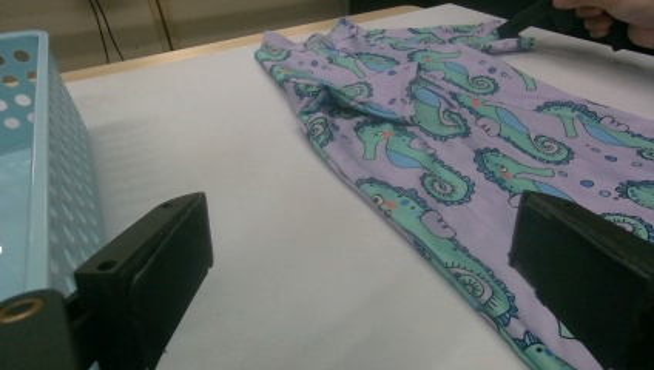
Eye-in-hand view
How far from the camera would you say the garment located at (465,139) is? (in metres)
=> 0.278 m
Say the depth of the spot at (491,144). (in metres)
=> 0.283 m
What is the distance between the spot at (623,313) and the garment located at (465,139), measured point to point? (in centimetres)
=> 23.3 cm
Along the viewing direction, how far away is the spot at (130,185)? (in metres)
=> 0.247 m
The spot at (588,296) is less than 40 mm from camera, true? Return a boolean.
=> false
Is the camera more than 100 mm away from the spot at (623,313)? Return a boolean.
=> false
